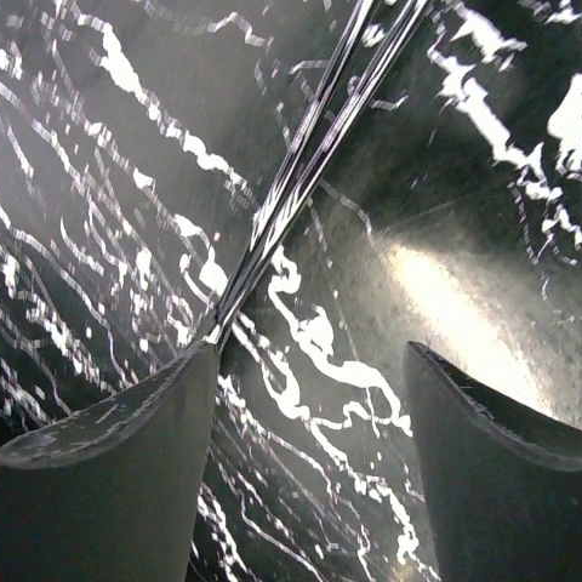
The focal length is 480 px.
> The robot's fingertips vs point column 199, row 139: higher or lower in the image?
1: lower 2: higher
1
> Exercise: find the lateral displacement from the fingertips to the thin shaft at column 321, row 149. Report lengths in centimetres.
right: 0.4 cm
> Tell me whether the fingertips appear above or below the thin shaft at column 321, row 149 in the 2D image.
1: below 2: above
1
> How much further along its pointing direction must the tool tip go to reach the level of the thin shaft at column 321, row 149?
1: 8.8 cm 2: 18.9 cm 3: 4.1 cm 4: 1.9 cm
1
